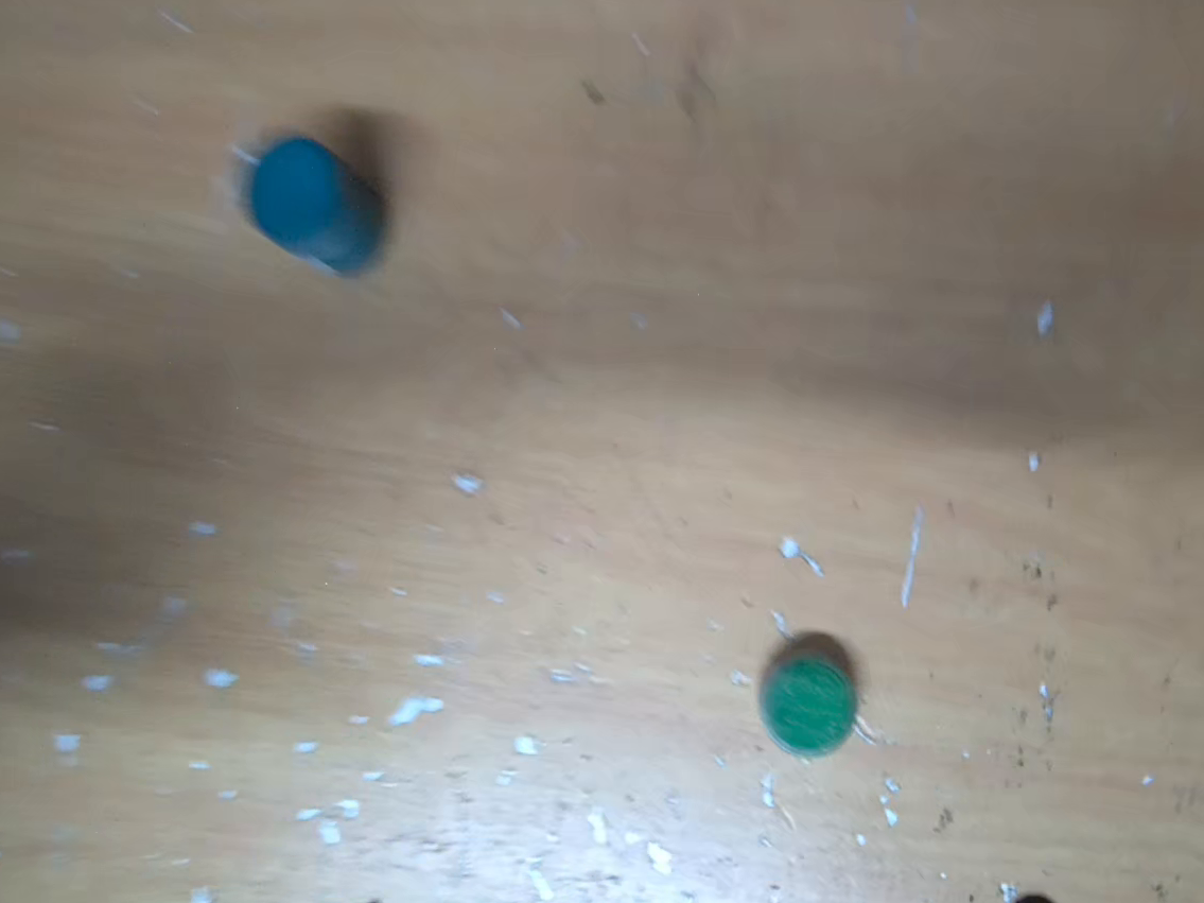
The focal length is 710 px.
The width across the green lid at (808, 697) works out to 1.2 inches.
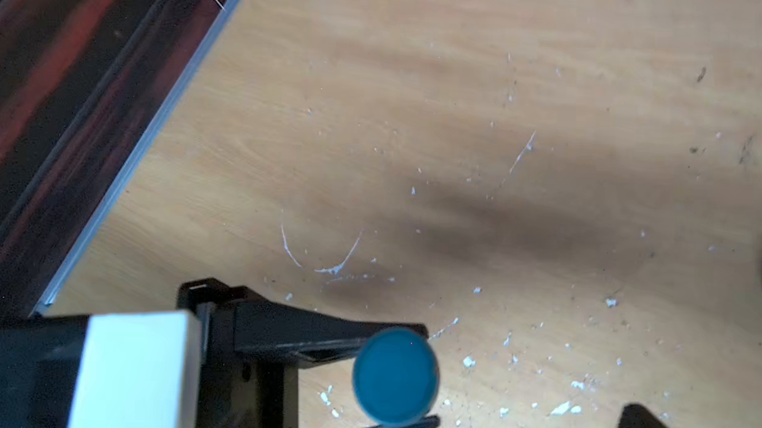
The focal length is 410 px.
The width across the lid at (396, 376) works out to 1.3 inches.
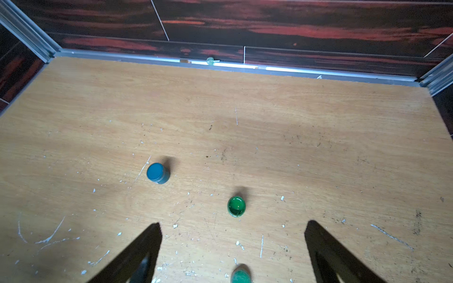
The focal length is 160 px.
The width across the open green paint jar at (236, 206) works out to 1.3 inches.
